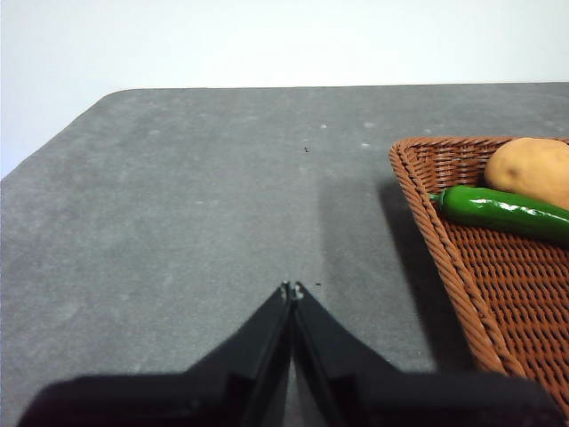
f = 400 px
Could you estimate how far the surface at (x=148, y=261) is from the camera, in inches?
13.1in.

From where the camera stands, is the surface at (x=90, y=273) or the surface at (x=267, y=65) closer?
The surface at (x=90, y=273).

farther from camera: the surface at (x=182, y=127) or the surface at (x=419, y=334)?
The surface at (x=182, y=127).

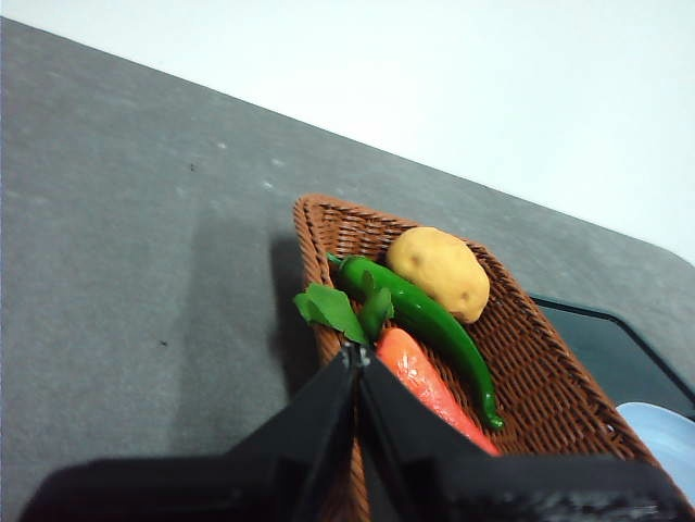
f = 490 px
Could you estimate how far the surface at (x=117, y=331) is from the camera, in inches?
11.1in.

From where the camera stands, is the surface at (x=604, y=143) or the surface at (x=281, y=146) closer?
The surface at (x=281, y=146).

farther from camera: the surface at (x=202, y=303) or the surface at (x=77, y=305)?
The surface at (x=202, y=303).

